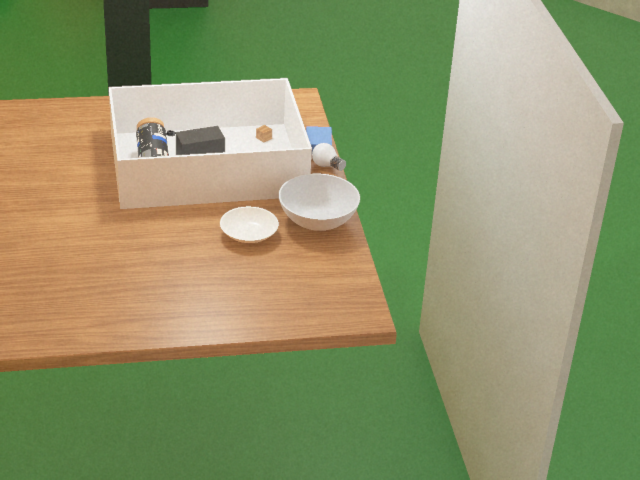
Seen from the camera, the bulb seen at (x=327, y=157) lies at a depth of 2.82 m.
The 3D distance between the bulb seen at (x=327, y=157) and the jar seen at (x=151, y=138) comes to 0.38 m.
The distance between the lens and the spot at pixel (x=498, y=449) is 2.97 m.
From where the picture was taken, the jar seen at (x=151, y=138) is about 2.76 m away.
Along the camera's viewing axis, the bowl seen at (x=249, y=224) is 2.65 m out.
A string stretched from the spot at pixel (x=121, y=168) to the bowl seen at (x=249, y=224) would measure 0.28 m.
